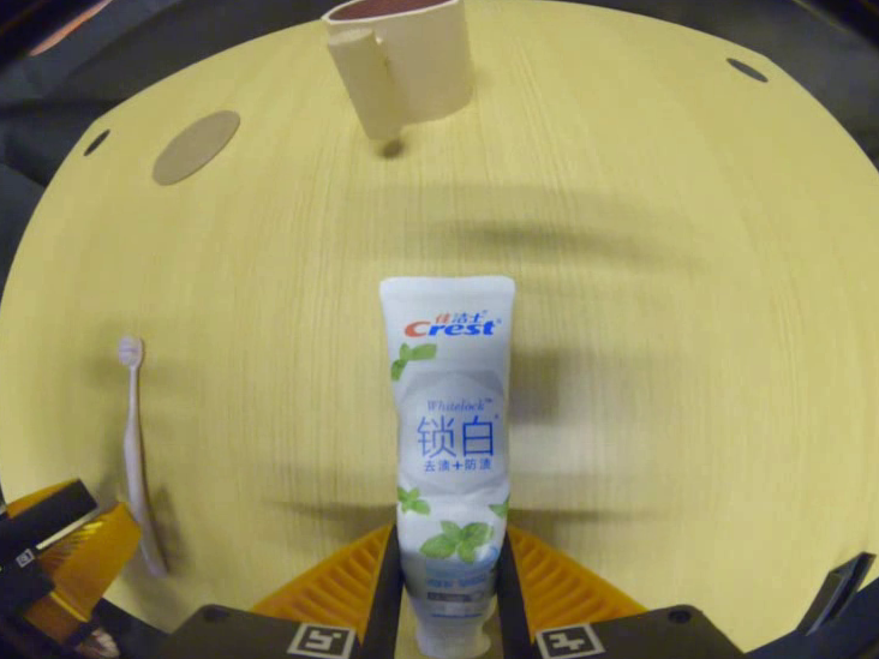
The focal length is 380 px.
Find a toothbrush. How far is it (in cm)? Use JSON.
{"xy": [133, 457], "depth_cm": 17.3}
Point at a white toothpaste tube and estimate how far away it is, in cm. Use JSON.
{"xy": [450, 442], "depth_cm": 11.2}
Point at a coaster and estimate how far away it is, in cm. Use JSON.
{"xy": [196, 147], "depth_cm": 23.0}
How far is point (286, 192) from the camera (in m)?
0.20
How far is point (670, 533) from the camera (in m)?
0.15
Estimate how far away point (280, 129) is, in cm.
21.8
